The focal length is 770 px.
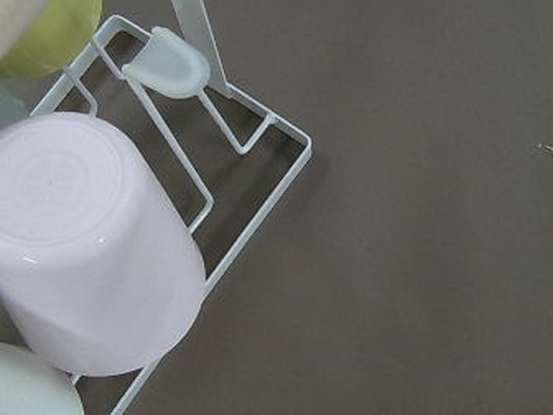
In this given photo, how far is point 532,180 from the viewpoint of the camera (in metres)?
0.40

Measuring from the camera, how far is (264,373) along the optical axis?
0.38 meters

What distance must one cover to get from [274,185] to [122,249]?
6.62 inches

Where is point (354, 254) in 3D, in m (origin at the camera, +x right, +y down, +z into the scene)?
(0.040, 0.024, 0.390)

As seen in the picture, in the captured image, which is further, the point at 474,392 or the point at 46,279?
the point at 474,392

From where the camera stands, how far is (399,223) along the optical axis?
1.291 ft

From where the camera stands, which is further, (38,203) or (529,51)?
(529,51)

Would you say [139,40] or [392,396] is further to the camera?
[139,40]

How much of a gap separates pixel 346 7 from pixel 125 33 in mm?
123

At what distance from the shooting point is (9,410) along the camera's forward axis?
0.25 meters

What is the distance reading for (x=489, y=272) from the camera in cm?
38.4

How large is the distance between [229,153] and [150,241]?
16.0 centimetres

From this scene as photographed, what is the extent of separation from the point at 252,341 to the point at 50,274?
161mm

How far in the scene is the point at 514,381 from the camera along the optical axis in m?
0.37

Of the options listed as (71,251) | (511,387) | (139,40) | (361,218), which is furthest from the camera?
(139,40)

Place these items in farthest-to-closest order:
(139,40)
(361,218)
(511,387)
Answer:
1. (139,40)
2. (361,218)
3. (511,387)

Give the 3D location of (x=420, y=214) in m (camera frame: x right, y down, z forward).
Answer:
(0.075, 0.004, 0.394)

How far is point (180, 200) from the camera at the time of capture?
1.312 feet

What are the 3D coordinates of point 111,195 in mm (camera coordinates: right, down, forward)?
(-50, -4, 239)

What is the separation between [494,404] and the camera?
364 millimetres

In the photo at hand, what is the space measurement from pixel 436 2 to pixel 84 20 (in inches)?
7.84

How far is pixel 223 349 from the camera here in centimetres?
37.9

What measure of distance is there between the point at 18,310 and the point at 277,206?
0.17m
